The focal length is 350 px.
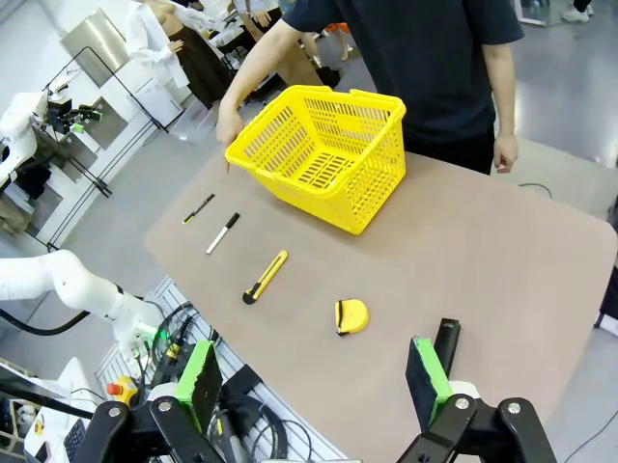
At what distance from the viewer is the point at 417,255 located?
641 mm

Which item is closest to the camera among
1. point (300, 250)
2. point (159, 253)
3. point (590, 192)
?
point (300, 250)

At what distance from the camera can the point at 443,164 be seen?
0.72 m

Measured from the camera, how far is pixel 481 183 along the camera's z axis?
2.155 ft

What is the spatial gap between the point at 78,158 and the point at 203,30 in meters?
2.32

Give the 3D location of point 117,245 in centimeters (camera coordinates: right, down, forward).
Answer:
(-174.0, 4.7, 287.4)

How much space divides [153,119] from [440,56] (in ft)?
12.80

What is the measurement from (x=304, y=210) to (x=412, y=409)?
0.51m

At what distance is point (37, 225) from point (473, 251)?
14.066 ft

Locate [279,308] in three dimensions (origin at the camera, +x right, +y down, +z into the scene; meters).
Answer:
(-0.060, 0.139, 0.712)

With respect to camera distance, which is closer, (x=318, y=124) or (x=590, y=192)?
(x=318, y=124)

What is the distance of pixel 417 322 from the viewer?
22.54 inches

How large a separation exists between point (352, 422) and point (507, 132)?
2.210ft

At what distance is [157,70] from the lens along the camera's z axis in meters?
3.44

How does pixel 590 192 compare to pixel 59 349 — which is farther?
pixel 59 349

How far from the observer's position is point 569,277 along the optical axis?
1.579 feet

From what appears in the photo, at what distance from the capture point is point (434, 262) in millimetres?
617

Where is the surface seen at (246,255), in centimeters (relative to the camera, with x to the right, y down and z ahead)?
(-15.0, 3.6, 83.8)

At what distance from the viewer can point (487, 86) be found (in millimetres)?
692

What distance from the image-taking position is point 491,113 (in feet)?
2.46

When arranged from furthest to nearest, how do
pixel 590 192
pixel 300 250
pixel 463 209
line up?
pixel 590 192 → pixel 300 250 → pixel 463 209

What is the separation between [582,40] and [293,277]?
10.220ft

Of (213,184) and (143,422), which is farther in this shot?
(213,184)
